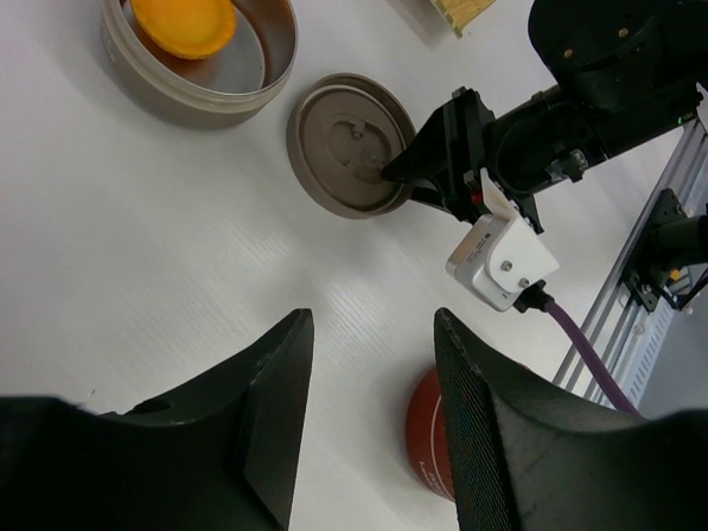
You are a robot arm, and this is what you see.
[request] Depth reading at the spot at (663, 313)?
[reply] The camera's distance to the spot at (663, 313) comes out to 24.1 inches.
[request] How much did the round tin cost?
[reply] Can't tell from the photo.
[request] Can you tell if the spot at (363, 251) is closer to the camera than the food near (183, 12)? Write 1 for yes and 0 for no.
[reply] 0
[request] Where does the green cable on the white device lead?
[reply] The cable is purple, not green; it runs off toward the lower right.
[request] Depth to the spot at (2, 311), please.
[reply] Seen from the camera, the spot at (2, 311) lies at a depth of 9.8 inches.
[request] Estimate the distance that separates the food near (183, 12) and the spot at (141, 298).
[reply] A straight line from the food near (183, 12) to the spot at (141, 298) would be 7.1 inches long.
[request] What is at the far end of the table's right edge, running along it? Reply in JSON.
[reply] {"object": "metal rail"}
